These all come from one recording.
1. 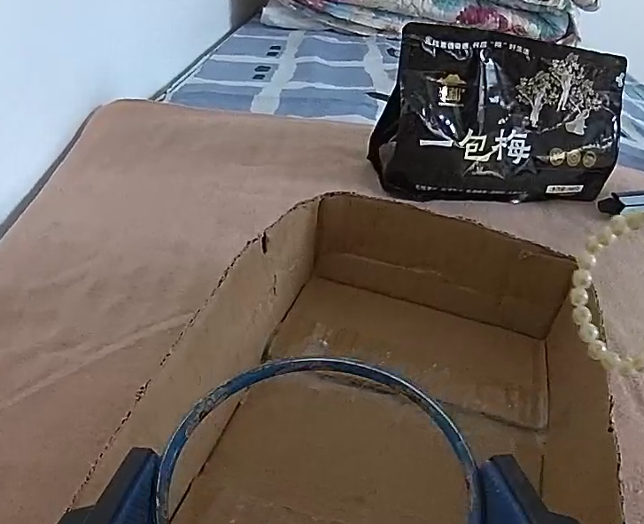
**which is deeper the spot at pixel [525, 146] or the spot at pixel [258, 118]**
the spot at pixel [258, 118]

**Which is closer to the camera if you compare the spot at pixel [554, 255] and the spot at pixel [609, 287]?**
the spot at pixel [554, 255]

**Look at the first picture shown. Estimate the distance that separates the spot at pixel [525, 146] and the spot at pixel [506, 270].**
20.1 centimeters

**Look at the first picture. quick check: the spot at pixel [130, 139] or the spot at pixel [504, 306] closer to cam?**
the spot at pixel [504, 306]

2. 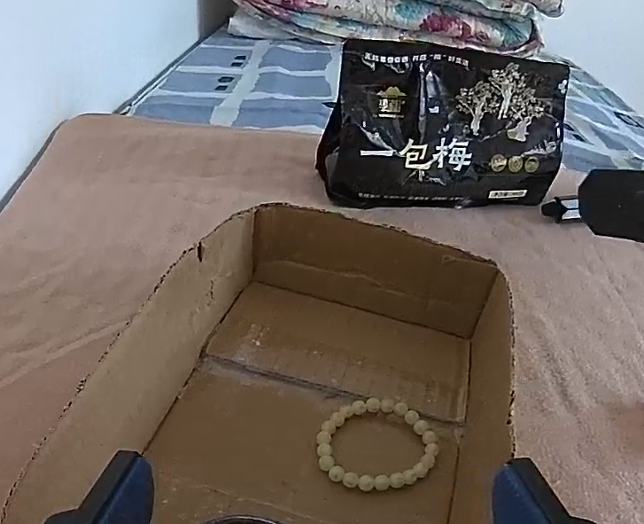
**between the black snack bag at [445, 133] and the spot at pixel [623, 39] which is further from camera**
the spot at pixel [623, 39]

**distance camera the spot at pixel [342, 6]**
106.7 centimeters

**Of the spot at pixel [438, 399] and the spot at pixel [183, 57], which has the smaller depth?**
the spot at pixel [438, 399]

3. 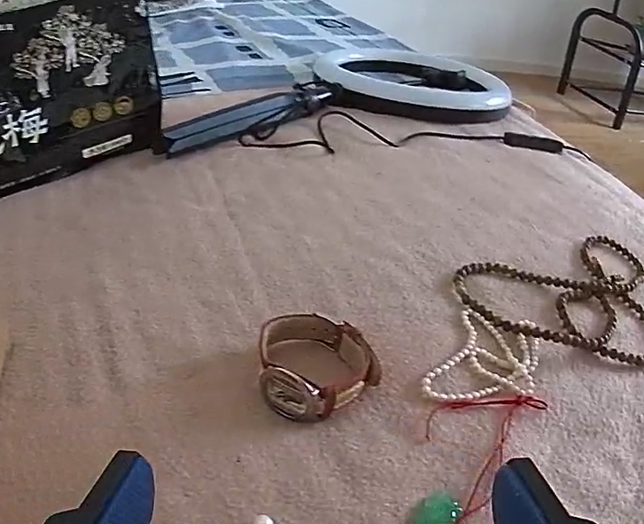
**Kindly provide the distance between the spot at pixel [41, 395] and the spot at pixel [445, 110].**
48.7 centimeters

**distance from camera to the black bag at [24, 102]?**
38.7 centimeters

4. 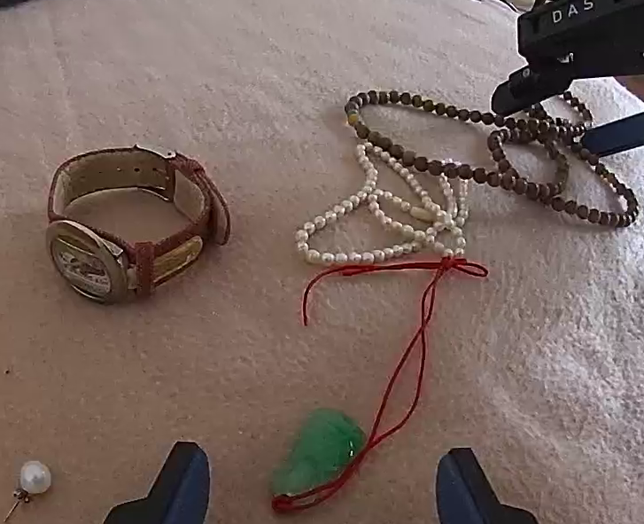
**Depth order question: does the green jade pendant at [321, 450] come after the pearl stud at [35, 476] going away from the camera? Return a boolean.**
true

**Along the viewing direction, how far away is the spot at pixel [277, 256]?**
18.4 centimeters

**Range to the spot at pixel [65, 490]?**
11.7 centimeters

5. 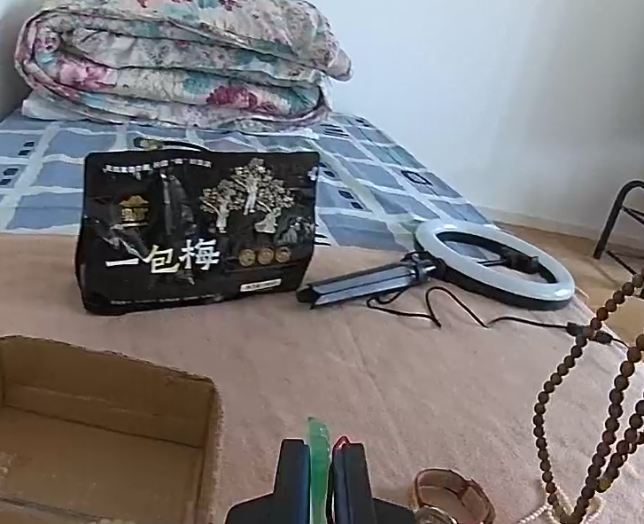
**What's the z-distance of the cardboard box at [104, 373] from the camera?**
33.0 centimeters

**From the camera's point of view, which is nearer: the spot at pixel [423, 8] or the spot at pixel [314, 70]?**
the spot at pixel [314, 70]

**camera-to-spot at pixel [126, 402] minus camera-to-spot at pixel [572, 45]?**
-149.0 centimeters

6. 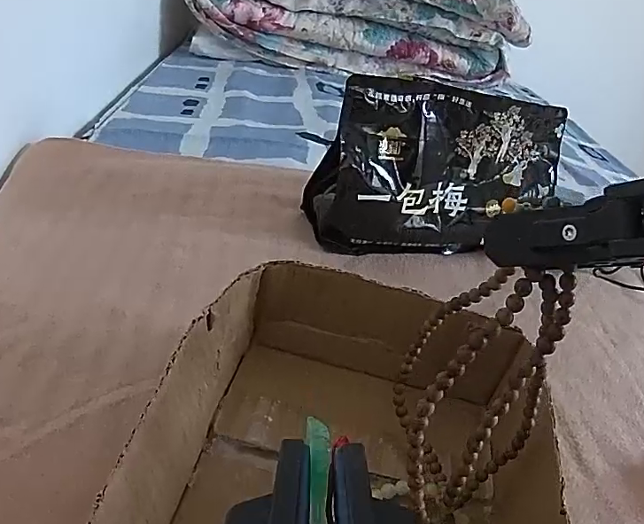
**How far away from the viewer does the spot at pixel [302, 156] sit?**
65.3 centimeters

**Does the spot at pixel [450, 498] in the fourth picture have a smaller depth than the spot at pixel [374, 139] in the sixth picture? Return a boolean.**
true

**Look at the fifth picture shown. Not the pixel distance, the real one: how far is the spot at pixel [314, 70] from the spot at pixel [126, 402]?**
100.0 centimeters

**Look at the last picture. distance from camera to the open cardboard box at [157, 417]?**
20.8 centimeters

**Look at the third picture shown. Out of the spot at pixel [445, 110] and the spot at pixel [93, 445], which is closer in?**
the spot at pixel [93, 445]

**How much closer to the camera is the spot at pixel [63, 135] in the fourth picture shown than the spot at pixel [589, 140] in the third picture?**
133.1 centimeters

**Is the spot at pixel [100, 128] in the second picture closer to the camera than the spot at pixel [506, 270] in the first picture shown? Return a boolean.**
false

